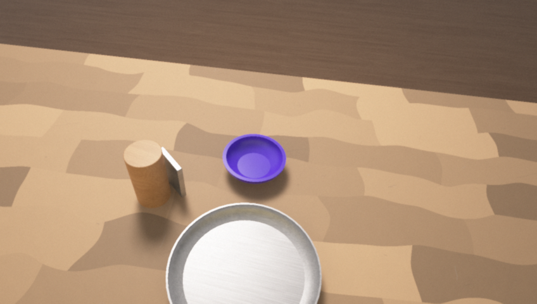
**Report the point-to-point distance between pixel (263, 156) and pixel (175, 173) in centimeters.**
about 14 cm

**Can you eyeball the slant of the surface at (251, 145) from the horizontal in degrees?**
about 43°

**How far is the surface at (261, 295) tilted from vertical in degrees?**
about 90°

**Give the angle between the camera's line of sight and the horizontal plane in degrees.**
about 48°

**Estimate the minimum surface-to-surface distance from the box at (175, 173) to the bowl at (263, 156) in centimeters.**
about 6 cm

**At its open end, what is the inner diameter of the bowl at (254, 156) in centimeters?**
about 8 cm

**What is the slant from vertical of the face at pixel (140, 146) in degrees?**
about 90°

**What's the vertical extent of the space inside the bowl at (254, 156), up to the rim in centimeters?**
about 2 cm

